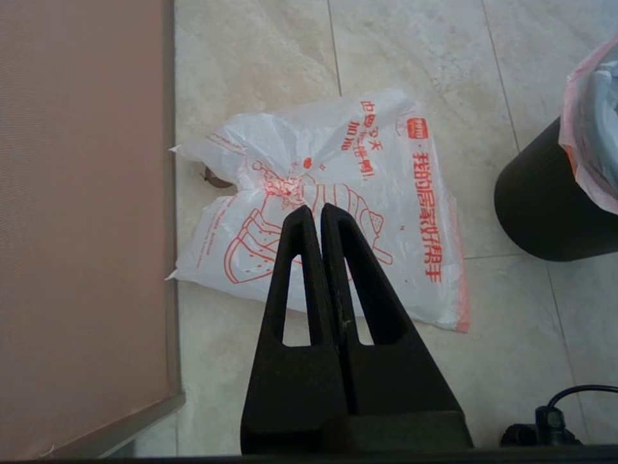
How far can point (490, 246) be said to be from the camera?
0.728 metres

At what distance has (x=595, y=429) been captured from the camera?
0.661 metres

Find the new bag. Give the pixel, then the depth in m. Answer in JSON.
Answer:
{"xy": [386, 193], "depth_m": 0.659}

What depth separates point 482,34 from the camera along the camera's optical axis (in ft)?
2.956

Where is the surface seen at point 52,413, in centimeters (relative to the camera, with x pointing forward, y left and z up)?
(33.7, 21.5, -15.2)

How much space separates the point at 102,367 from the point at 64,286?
10.1cm

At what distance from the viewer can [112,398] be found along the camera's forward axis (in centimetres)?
43.1

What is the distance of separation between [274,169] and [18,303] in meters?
0.357

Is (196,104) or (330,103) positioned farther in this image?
(196,104)

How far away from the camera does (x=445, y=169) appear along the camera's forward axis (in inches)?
30.47

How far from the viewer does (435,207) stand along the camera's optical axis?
2.291 ft

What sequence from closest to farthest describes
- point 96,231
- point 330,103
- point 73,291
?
point 73,291 → point 96,231 → point 330,103

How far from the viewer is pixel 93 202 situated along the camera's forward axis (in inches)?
16.84

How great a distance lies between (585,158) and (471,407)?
0.396 meters

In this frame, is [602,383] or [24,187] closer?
[24,187]

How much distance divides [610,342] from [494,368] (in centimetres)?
19.5

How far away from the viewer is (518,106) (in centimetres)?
84.4

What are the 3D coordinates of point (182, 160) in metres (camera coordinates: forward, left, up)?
(0.734, 0.224, 0.128)
